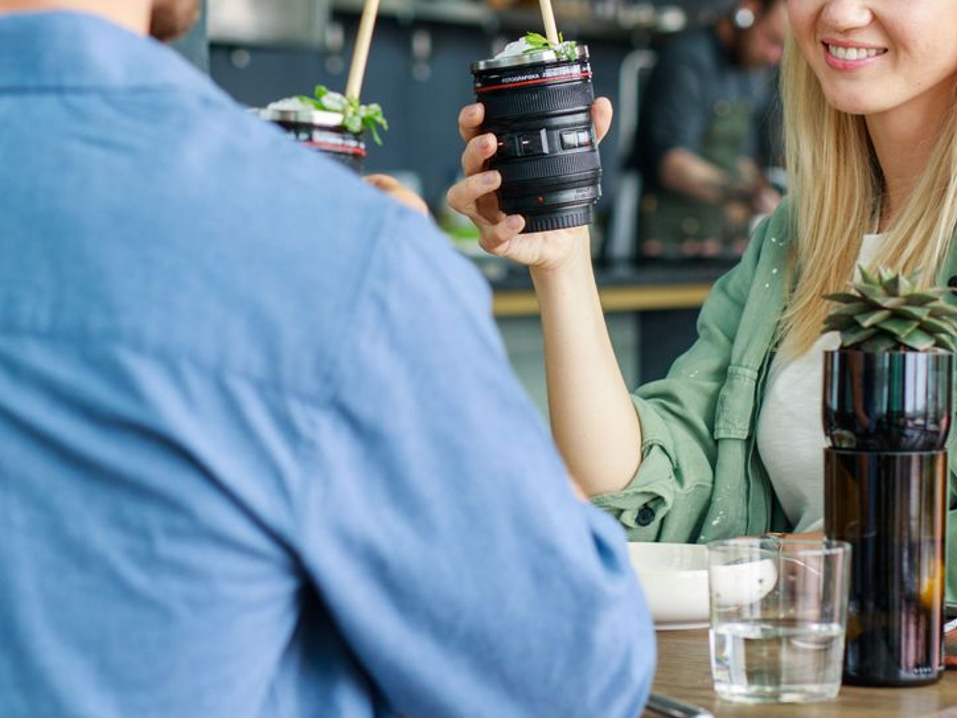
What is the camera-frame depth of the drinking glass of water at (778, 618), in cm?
155.3
